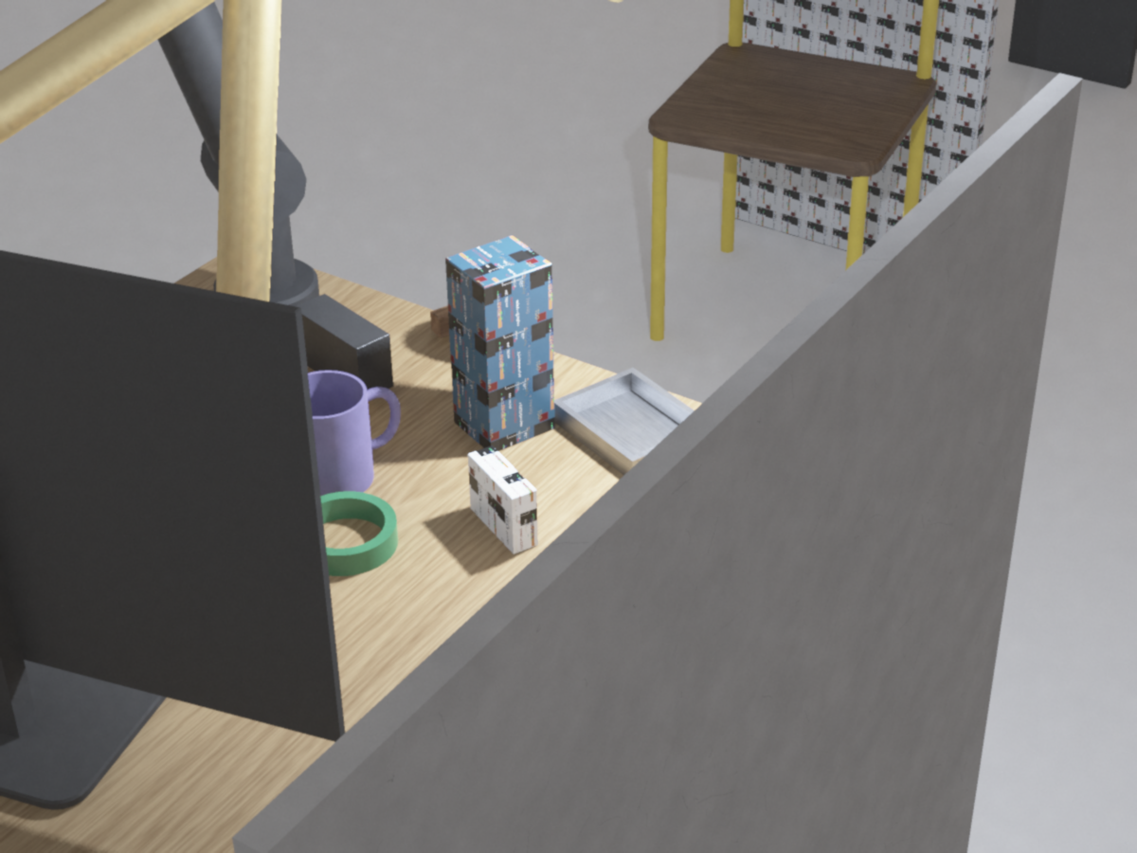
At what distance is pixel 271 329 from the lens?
4.196ft

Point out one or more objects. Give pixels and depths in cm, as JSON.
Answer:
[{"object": "block", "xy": [346, 342], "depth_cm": 196.9}, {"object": "tray", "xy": [621, 417], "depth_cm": 196.1}]

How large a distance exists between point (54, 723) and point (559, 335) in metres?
2.28

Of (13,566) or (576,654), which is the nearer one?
(576,654)

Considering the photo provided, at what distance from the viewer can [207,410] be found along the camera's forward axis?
1340 mm

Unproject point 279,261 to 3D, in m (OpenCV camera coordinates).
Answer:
(-0.310, -0.178, 2.093)

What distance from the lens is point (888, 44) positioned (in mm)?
3761

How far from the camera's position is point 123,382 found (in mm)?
1354

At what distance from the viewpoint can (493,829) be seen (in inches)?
43.13

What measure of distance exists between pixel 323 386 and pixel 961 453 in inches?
24.28

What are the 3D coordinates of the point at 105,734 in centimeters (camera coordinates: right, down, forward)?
(-37.6, 25.0, 158.0)

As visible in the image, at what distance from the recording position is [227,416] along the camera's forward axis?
1.34m

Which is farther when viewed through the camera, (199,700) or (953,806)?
(953,806)

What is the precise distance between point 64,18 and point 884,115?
2535 mm

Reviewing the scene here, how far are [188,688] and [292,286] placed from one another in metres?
0.71

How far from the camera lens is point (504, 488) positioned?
1760mm

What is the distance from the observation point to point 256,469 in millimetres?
1354

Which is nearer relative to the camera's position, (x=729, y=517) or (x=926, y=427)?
(x=729, y=517)
